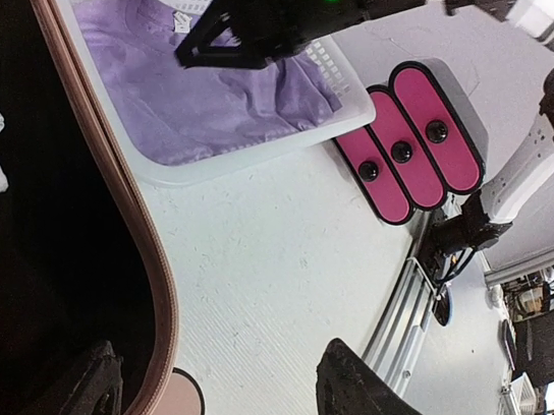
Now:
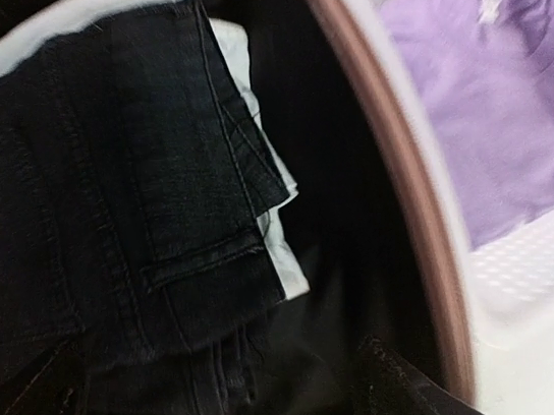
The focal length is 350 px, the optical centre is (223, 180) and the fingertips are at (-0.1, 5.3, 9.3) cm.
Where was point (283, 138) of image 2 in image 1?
[1, 93]
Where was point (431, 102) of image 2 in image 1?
[117, 73]
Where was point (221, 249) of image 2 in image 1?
out of view
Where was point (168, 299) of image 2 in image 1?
out of view
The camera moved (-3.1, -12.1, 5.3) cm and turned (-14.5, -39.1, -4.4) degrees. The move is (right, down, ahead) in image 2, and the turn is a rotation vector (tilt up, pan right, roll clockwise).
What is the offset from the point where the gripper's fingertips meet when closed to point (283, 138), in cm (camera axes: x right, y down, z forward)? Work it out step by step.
In image 1: (1, 93)
Lens distortion: too large to triangulate
Estimated depth ~ 20.8 cm
Right of the camera = (x - centre x) * depth / focal length = (283 - 223) * 20.8 / 350 = 3.6 cm
Down from the camera = (y - centre y) * depth / focal length = (138 - 180) * 20.8 / 350 = -2.5 cm
Offset = (right, down, depth) - fingertips = (3.6, -2.5, 20.8) - (-0.1, 5.3, 9.3) = (3.7, -7.8, 11.5) cm
Would the fingertips close on that exact spot? no
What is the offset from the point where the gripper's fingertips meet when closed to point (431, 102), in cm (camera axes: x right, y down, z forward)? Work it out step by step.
In image 1: (117, 73)
Lens distortion: large, but it has little effect on this depth
Without the rotation = (117, 73) rotated by (14.5, 39.1, 4.4) degrees = (384, -44)
Disparity in y = -44 - 102 = -146 px
Pixels from centre = -44 - 180 = -224 px
Depth = (focal length * move down - pixels from centre * move ahead) / disparity = (350 * (-12.1) - (-224) * 5.3) / (-146) = (-4235 - (-1187.2)) / (-146) = -3047.8 / (-146) = 20.9 cm
Right of the camera ~ 14.5 cm
Down from the camera ~ -5.5 cm
Offset = (right, down, depth) - fingertips = (14.5, -5.5, 20.9) - (-0.1, 5.3, 9.3) = (14.6, -10.8, 11.6) cm
Would the fingertips close on that exact spot? no
